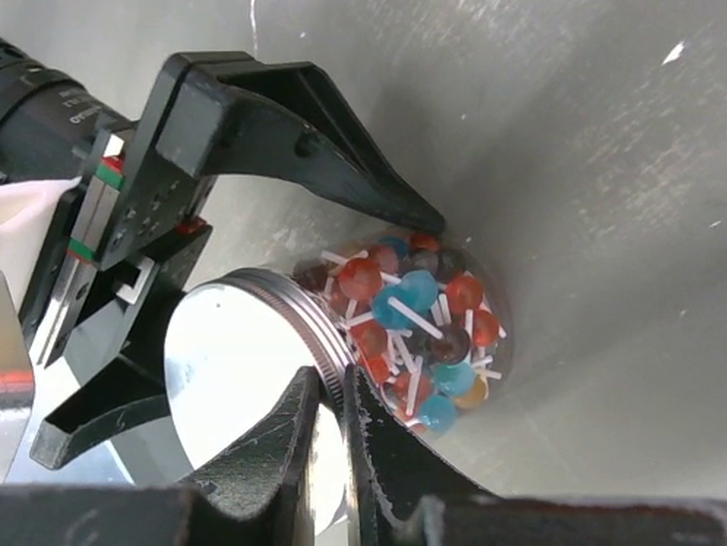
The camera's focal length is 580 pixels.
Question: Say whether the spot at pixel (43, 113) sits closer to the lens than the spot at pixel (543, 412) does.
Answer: yes

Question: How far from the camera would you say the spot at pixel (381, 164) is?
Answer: 8.5 inches

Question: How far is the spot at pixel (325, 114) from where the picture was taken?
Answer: 7.9 inches

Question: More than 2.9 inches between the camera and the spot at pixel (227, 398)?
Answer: yes

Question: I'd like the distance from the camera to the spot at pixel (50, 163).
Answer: 6.6 inches

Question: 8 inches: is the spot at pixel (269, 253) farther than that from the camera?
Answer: yes

